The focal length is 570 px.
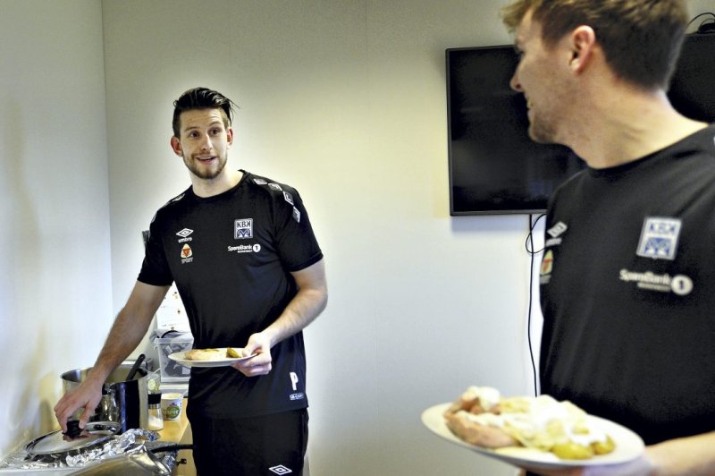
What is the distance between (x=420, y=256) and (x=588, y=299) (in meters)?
1.81

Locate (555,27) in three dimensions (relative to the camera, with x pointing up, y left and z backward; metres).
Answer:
(0.36, -0.34, -0.98)

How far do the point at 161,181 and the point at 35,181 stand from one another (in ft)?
2.65

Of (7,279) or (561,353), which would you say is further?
(7,279)

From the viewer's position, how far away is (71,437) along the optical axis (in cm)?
166

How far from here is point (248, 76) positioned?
276 centimetres

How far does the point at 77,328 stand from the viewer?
91.2 inches

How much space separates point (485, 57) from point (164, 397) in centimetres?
206

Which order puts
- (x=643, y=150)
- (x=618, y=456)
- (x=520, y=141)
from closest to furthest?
1. (x=618, y=456)
2. (x=643, y=150)
3. (x=520, y=141)

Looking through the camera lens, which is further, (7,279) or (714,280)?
(7,279)

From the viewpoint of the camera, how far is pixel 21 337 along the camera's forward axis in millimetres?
1881

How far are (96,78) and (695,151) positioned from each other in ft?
8.36

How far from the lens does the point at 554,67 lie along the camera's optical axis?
99 centimetres

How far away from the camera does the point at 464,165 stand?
2717mm

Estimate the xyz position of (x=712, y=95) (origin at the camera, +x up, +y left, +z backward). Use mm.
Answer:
(645, -1608, -2576)

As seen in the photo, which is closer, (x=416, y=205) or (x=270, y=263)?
(x=270, y=263)

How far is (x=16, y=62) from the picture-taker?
189 centimetres

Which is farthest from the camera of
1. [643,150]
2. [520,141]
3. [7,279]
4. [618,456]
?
[520,141]

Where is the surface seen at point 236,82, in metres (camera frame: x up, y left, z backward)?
(0.75, 0.59, -2.77)

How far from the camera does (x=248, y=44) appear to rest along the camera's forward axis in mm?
2758

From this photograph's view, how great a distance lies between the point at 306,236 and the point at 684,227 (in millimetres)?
1211

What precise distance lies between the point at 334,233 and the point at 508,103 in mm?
1033

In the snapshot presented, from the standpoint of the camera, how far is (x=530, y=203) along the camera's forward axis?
2.69 meters
